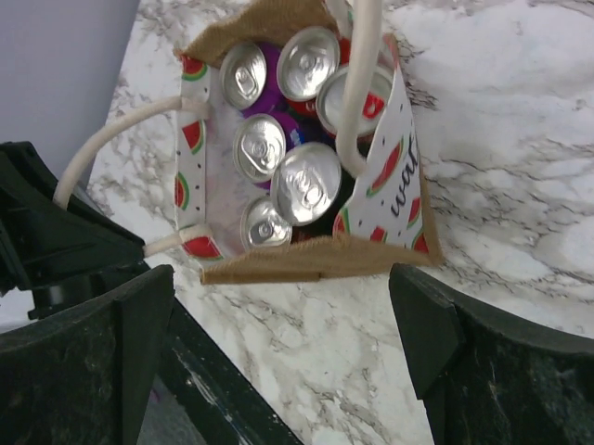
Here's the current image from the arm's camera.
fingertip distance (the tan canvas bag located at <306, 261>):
9.8 cm
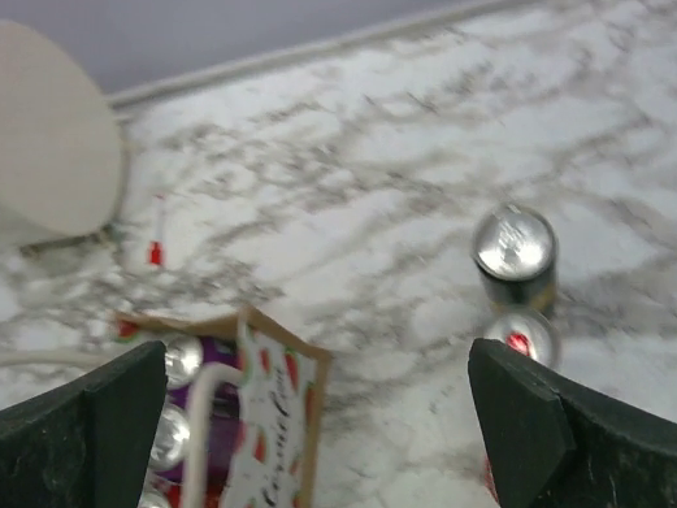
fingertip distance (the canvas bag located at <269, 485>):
27.9 cm
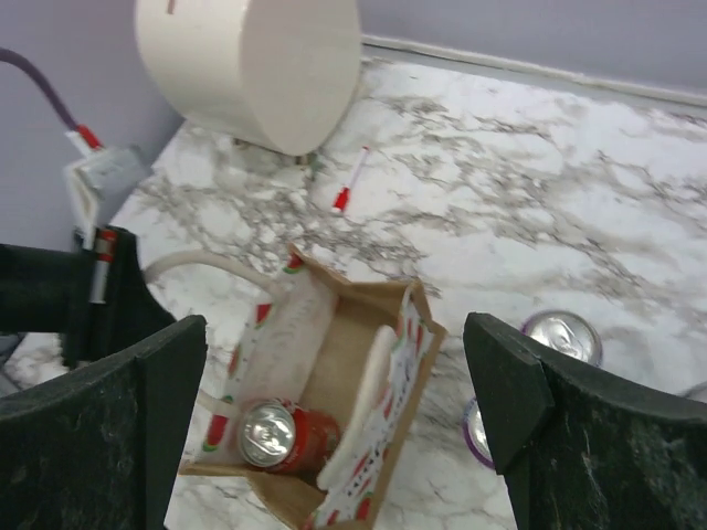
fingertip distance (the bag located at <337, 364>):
36.6 cm
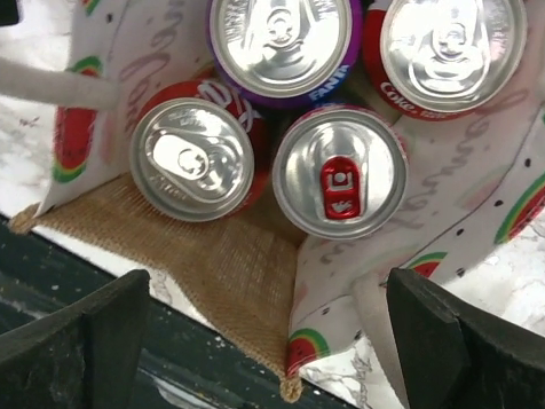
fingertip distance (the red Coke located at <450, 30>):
11.4 cm
